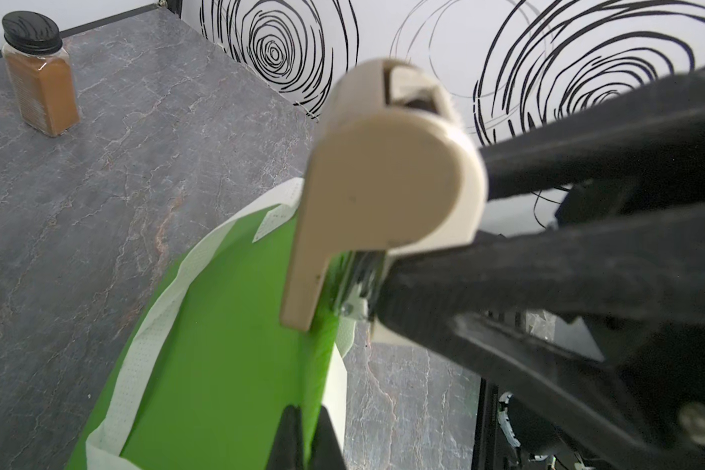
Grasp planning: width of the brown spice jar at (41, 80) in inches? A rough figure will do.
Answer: 2 inches
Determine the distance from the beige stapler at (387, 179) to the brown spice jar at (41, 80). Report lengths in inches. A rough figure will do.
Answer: 16 inches
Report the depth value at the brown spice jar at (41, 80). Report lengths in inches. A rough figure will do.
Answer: 13 inches
